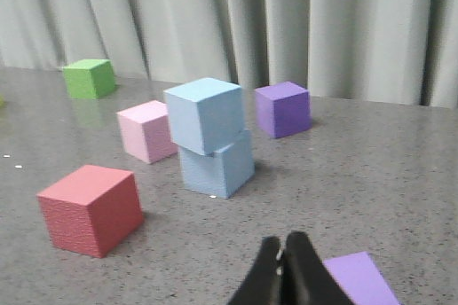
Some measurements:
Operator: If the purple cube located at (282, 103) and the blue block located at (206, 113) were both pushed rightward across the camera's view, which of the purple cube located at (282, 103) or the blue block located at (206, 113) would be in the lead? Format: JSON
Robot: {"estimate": "the purple cube"}
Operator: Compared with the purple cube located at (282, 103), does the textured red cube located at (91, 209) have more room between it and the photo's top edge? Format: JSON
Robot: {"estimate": "yes"}
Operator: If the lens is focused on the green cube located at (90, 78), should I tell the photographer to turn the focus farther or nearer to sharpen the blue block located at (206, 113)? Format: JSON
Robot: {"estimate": "nearer"}
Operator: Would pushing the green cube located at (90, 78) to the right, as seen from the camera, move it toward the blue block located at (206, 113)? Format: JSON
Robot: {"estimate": "yes"}
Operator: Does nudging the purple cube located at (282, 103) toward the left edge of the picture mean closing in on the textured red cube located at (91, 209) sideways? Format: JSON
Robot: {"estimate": "yes"}
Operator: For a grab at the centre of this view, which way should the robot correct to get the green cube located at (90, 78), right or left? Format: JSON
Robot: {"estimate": "left"}
